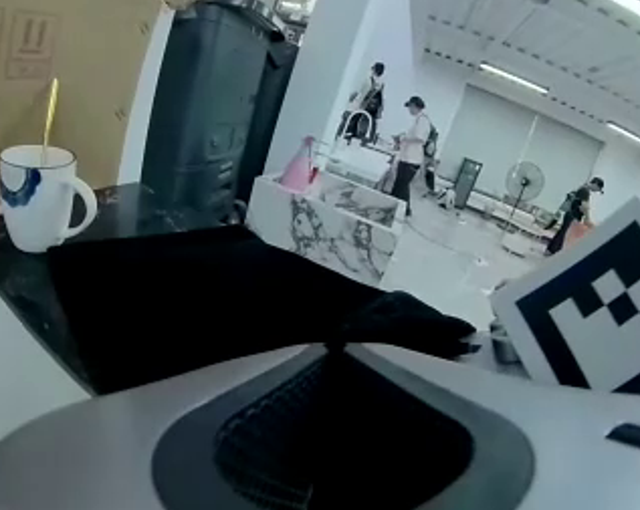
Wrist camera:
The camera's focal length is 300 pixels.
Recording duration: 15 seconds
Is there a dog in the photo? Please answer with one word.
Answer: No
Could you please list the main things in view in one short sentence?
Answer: I can see a mug, a cardboard box, black fabric, a standing fan, a black-and-white marker and several people.
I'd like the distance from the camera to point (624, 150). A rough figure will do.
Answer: 3.3 m
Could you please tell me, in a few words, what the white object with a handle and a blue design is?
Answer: A white mug
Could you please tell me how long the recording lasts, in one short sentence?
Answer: The recording lasts 15 seconds.
